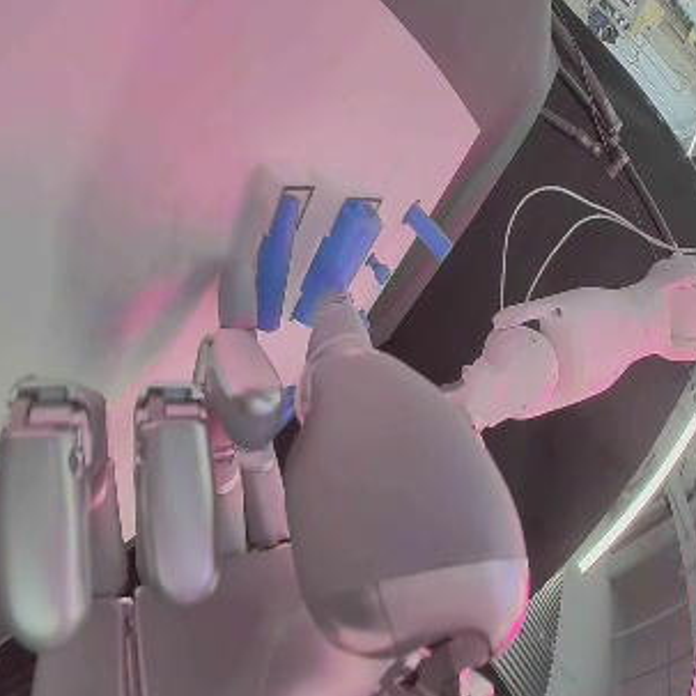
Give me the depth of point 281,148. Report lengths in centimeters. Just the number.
10.8
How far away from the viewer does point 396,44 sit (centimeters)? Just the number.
11.6
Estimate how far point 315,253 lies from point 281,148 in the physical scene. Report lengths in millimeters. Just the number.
52
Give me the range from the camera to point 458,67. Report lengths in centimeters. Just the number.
17.2
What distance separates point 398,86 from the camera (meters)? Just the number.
0.137
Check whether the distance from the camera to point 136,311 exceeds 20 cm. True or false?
False.
